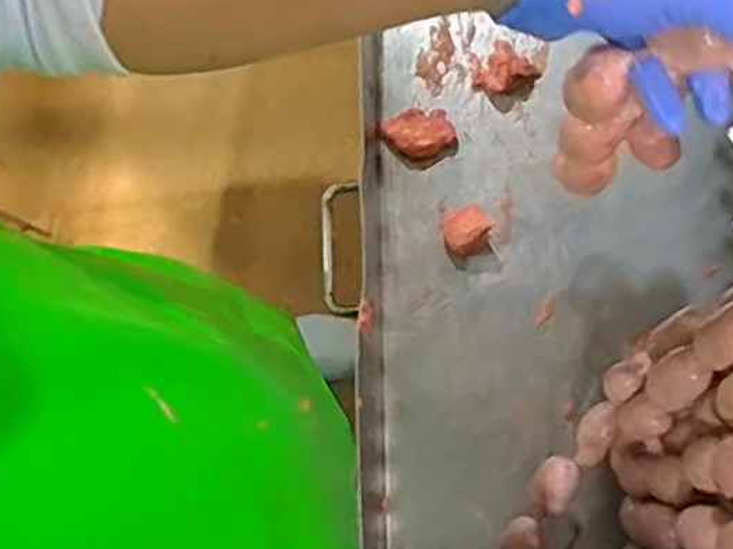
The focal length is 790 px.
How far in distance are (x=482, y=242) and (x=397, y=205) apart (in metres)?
0.086

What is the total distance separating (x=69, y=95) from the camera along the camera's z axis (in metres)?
1.428

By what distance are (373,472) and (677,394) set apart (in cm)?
28.6

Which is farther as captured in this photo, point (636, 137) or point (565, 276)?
point (565, 276)

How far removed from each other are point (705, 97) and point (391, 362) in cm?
40.9

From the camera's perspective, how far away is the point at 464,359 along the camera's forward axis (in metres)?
0.694

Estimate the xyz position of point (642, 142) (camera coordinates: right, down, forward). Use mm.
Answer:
(192, -92, 533)

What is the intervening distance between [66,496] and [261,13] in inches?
7.26

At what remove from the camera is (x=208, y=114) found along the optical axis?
1.457 m

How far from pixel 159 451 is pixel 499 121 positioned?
0.523 metres

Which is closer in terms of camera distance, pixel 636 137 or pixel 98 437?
pixel 98 437

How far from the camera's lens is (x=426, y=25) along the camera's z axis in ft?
2.418

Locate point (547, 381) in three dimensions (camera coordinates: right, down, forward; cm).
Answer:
(15.5, 9.0, 67.7)

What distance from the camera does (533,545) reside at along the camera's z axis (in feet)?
2.061

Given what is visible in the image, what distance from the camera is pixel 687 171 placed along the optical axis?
68.6 centimetres

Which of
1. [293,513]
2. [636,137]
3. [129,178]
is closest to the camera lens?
[293,513]

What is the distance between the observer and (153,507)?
10.53 inches

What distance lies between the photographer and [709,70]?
0.347 meters

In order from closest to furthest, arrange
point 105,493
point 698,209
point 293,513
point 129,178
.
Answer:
point 105,493 < point 293,513 < point 698,209 < point 129,178

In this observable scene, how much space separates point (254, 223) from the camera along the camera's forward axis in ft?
4.515

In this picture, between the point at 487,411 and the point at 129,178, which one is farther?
the point at 129,178

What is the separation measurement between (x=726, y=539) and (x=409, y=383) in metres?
0.321

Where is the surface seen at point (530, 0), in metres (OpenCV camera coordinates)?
(0.065, -0.108, 0.302)
